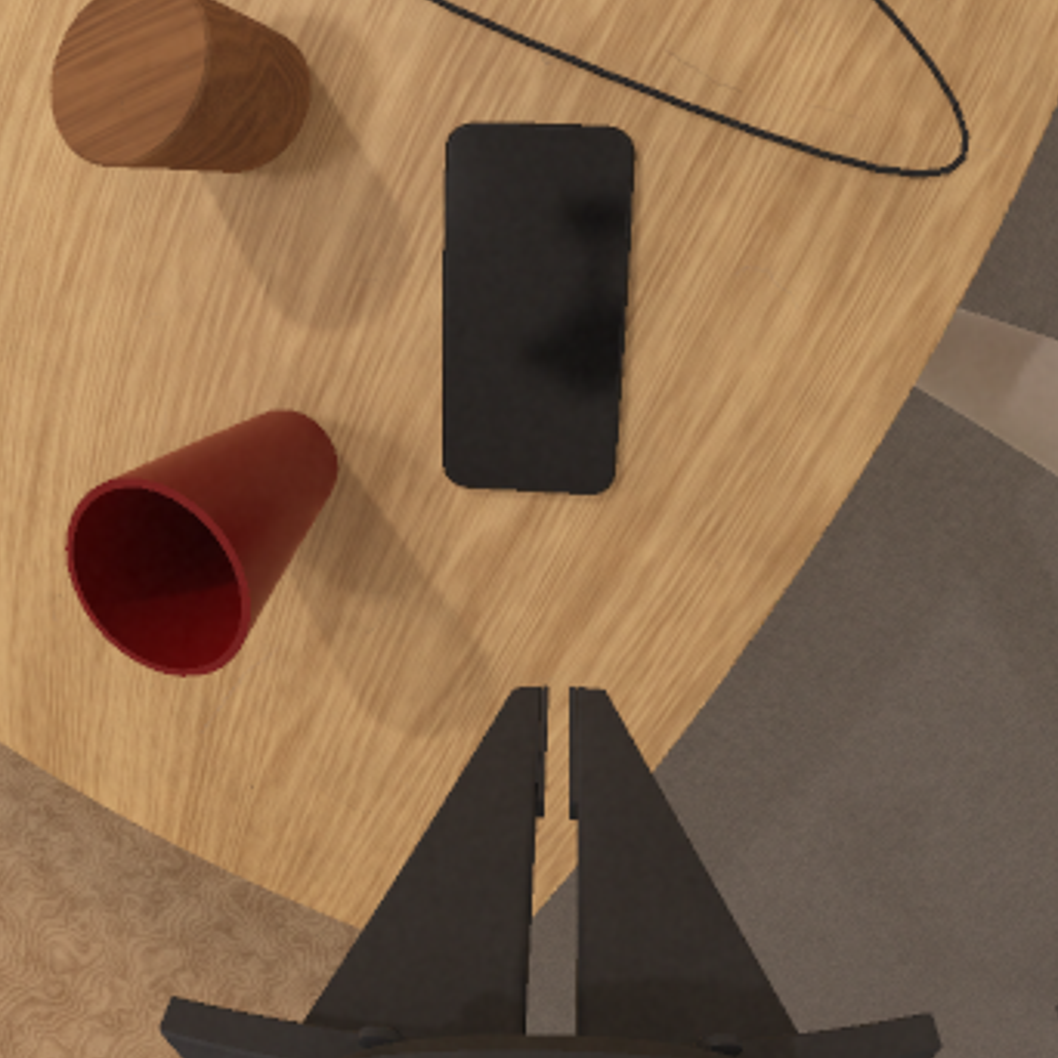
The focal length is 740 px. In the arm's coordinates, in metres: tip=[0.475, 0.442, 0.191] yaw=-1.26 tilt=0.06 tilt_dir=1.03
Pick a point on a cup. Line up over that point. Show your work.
Cup: pixel (174, 564)
Where the gripper would land: (577, 454)
Offset right in the image ~ -0.148 m
Offset up in the image ~ -0.025 m
Image right, in the arm's axes = (cos(yaw), sin(yaw)) = (cos(-1.26), sin(-1.26)) = (0.306, -0.952)
Image up, in the arm's axes = (-sin(yaw), cos(yaw)) = (0.952, 0.306)
Move = offset right * image right + offset up * image up = -0.148 * (0.306, -0.952) + (-0.025) * (0.952, 0.306) = (-0.069, 0.133) m
New position = tip + move = (0.475, 0.442) + (-0.069, 0.133) = (0.406, 0.575) m
Distance to move = sqrt((-0.069)**2 + 0.133**2) = 0.150 m
Lined up to begin with (within 0.02 m)? 0.150 >= 0.02, so no
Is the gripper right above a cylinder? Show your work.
Cylinder: pixel (174, 81)
Where the gripper would land: (577, 454)
Offset right in the image ~ -0.117 m
Offset up in the image ~ 0.140 m
Image right, in the arm's axes = (cos(yaw), sin(yaw)) = (cos(-1.26), sin(-1.26)) = (0.306, -0.952)
Image up, in the arm's axes = (-sin(yaw), cos(yaw)) = (0.952, 0.306)
Move = offset right * image right + offset up * image up = -0.117 * (0.306, -0.952) + 0.140 * (0.952, 0.306) = (0.097, 0.154) m
New position = tip + move = (0.475, 0.442) + (0.097, 0.154) = (0.572, 0.596) m
Distance to move = sqrt(0.097**2 + 0.154**2) = 0.182 m
Lined up (within 0.02 m)? 0.182 >= 0.02, so no
